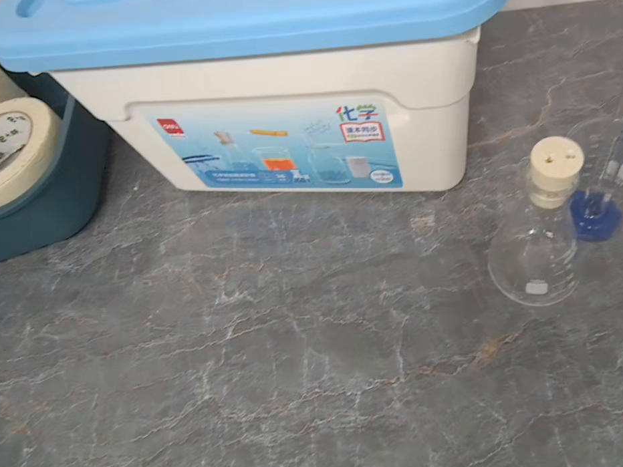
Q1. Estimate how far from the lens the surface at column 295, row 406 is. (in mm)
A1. Its depth is about 315 millimeters.

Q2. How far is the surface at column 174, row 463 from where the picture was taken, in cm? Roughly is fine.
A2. Around 32 centimeters.

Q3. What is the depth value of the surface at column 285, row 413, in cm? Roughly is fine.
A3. Depth: 32 centimeters.

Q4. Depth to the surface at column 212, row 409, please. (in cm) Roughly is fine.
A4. Approximately 33 centimeters.

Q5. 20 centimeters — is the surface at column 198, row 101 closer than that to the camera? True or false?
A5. false

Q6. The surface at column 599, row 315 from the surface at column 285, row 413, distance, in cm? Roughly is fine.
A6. Roughly 22 centimeters.

